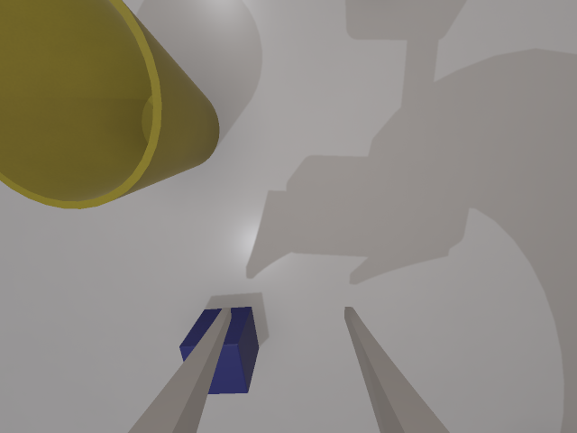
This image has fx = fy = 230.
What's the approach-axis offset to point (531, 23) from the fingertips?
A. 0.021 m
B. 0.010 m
A
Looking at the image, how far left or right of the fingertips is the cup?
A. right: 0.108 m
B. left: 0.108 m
B
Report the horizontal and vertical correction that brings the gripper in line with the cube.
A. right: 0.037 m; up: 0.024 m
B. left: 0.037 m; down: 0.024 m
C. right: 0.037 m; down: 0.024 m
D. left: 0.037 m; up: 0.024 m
B
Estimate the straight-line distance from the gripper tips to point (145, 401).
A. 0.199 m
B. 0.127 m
A
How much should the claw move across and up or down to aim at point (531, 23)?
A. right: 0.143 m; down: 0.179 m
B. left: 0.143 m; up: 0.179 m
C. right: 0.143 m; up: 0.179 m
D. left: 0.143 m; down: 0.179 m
C
